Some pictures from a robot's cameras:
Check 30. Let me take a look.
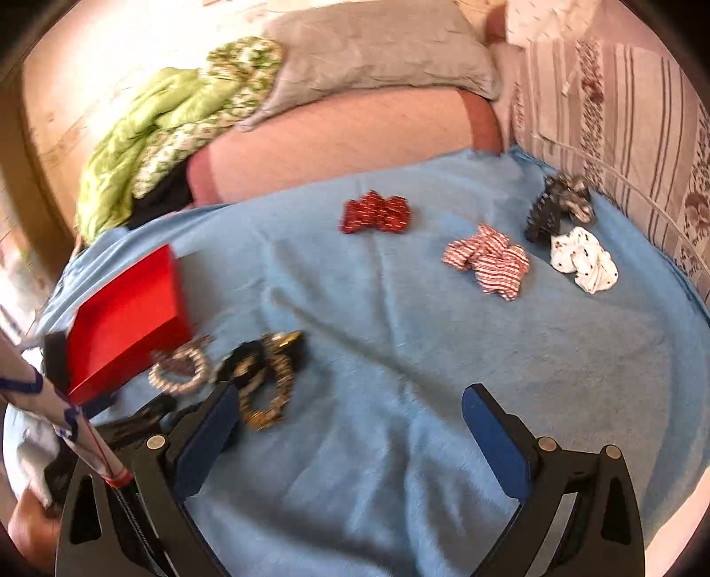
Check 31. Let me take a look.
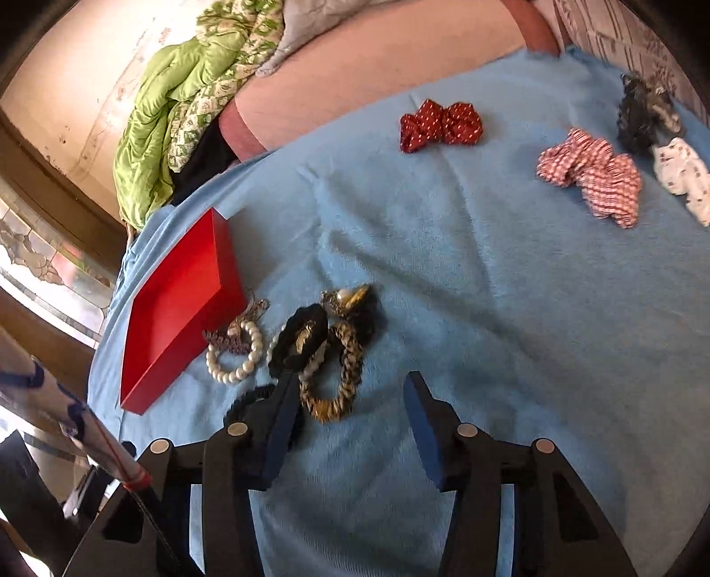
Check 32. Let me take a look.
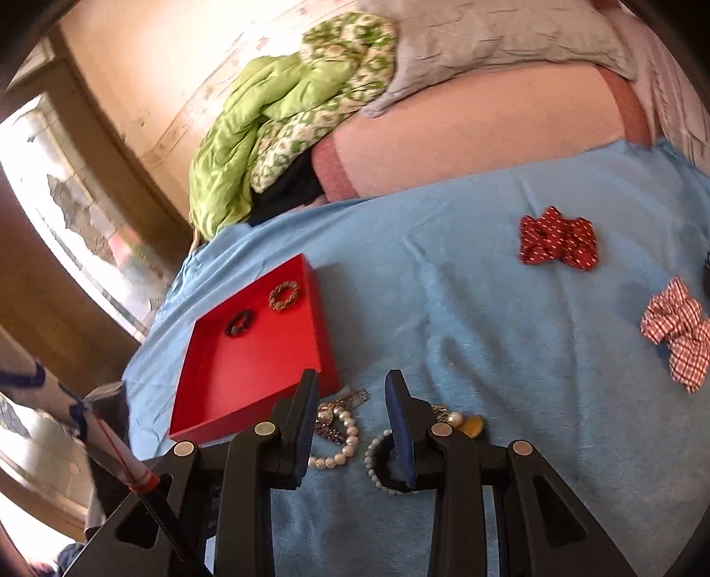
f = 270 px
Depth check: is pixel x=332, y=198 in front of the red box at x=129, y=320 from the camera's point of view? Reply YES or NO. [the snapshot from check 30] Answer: NO.
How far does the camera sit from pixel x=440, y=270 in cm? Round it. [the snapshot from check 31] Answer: 17 centimetres.
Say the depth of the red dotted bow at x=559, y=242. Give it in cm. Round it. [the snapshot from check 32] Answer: 19 centimetres.
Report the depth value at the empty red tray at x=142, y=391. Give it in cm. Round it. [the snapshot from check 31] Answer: 25 centimetres.
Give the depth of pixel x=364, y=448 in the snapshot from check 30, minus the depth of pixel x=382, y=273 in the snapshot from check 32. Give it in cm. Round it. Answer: -19 centimetres.
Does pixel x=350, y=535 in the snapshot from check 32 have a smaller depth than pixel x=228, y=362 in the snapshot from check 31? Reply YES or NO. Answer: YES.
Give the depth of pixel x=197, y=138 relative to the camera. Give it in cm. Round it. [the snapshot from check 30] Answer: 49 centimetres.
